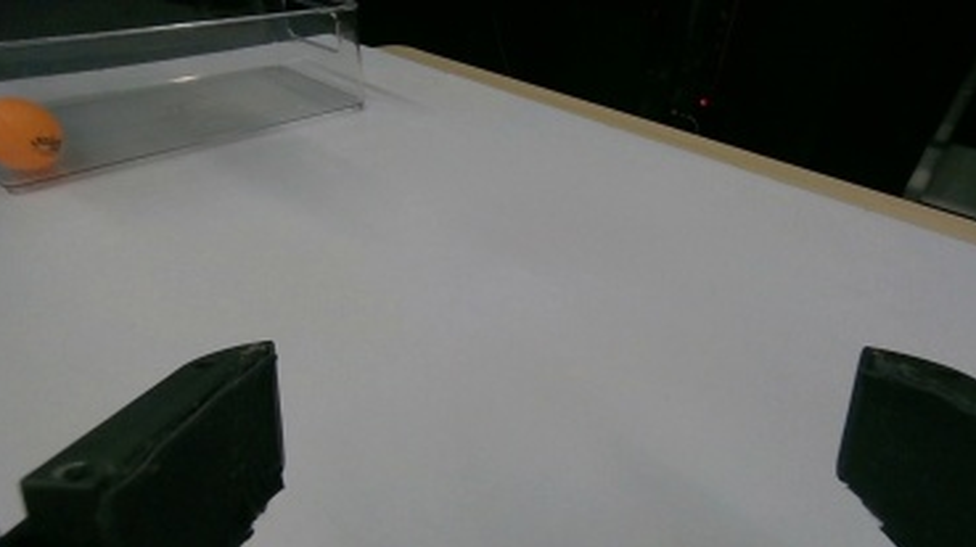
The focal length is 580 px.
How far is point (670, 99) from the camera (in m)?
1.68
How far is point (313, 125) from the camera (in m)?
0.45
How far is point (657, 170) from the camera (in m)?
0.40
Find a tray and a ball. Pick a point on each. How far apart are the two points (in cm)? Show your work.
Tray: pixel (207, 80), depth ≈ 38.2 cm
Ball: pixel (19, 130), depth ≈ 32.9 cm
Offset across the image ≈ 9.5 cm
Depth offset = 38.2 − 32.9 = 5.3 cm
Straight-line distance = √(offset across the image² + depth offset²) = √(9.5² + 5.3²) = 10.9 cm
